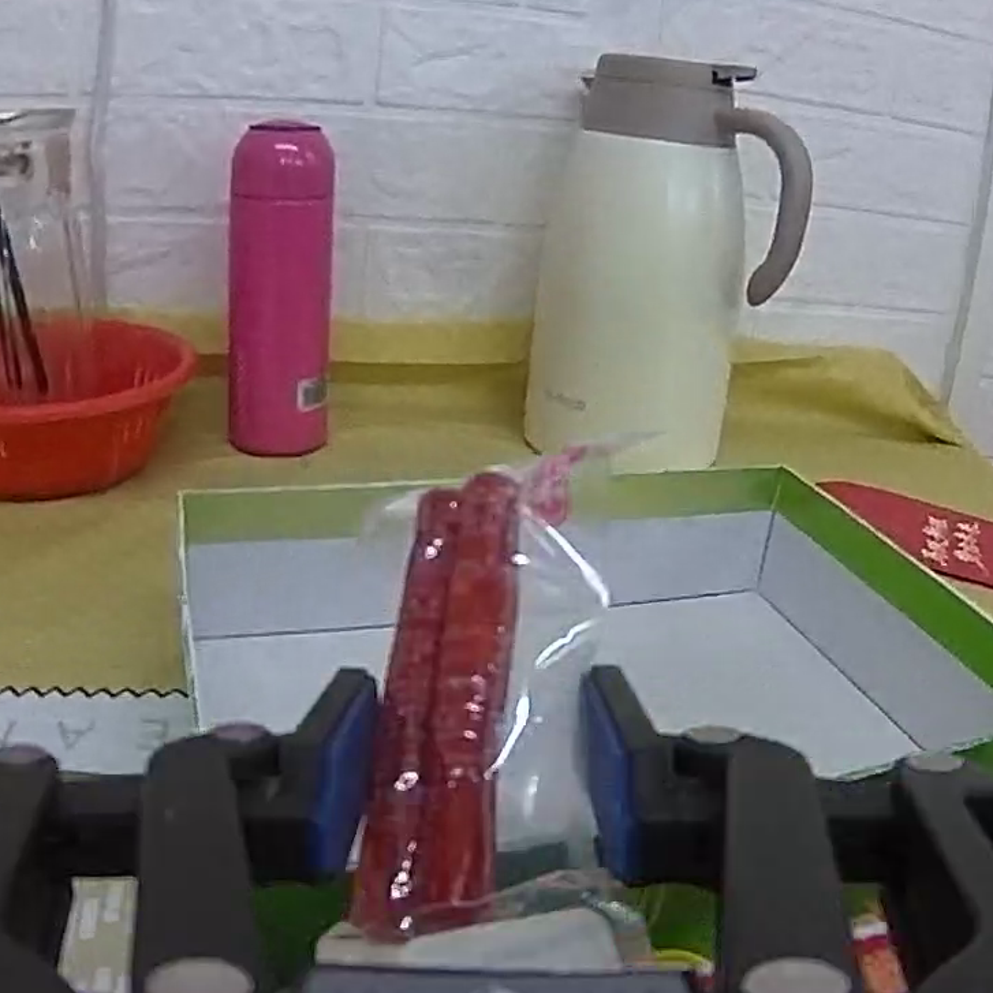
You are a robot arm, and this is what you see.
[INFO] the orange basket at pixel x=88, y=443 ↔ the pink flask at pixel x=284, y=165 distance: 192 millimetres
[INFO] width (the pink flask): 60 millimetres
[INFO] the cream thermos jug real width: 146 millimetres
